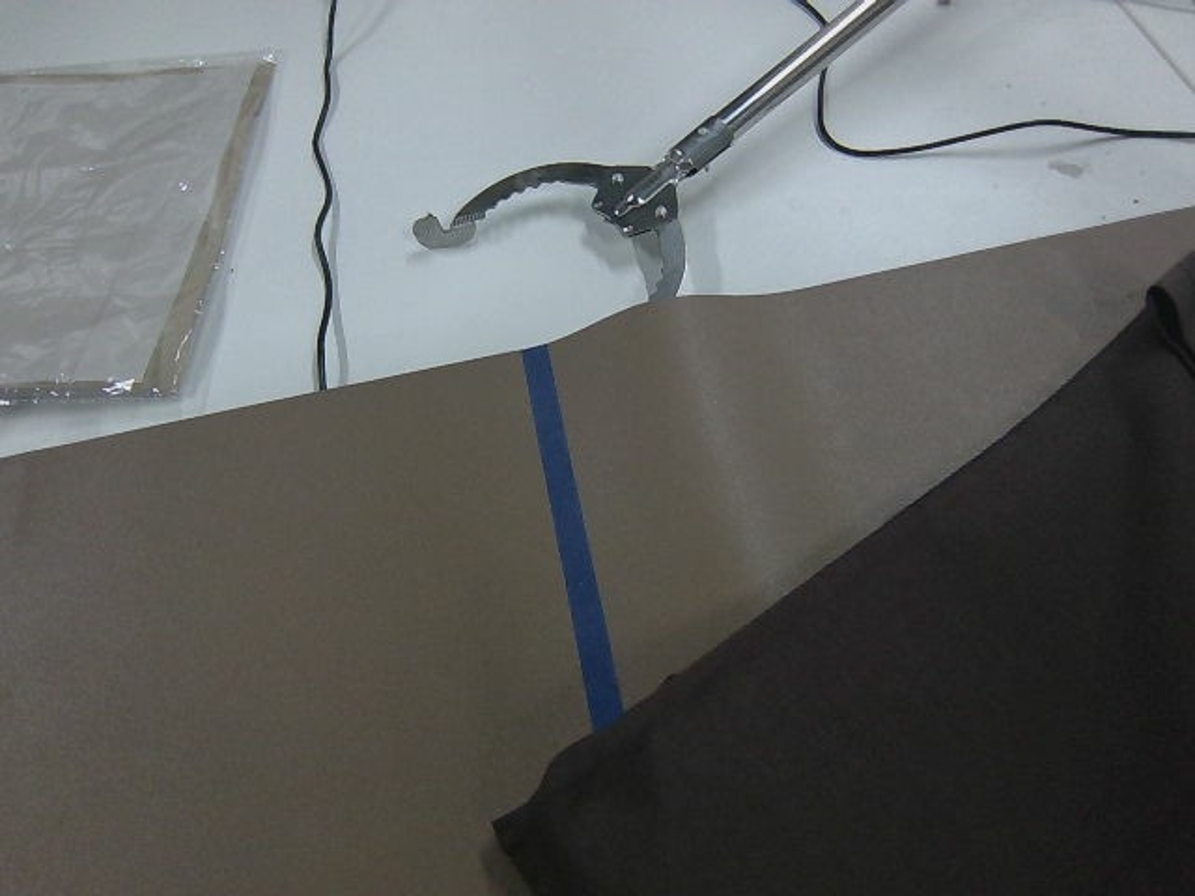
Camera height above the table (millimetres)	363
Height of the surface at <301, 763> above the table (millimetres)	101
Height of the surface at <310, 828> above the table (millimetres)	101
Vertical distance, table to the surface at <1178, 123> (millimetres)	0
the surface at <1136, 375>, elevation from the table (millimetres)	108
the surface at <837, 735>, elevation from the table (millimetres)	112
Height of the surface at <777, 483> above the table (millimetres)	103
